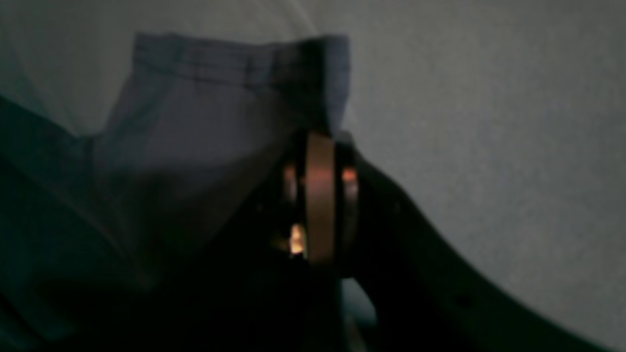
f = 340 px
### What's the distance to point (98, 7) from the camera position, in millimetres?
209

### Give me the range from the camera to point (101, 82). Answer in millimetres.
208

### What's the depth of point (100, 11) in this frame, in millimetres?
208

